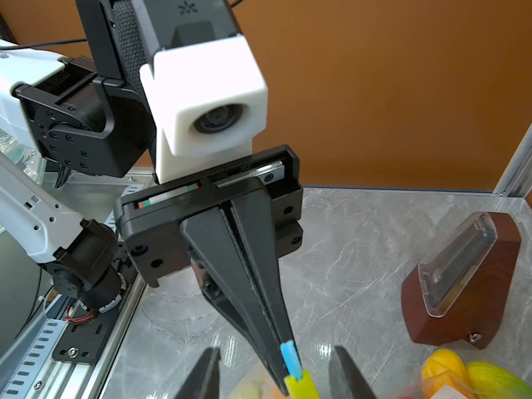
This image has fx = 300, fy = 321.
the yellow mango at (442, 370) vertical alignment error from the gripper's centerline, hand camera (centimetres; use signs: + is down): +25.4
distance camera to the yellow mango at (442, 370) (centimetres): 36.3
the yellow mango at (442, 370) left-right relation to gripper: right
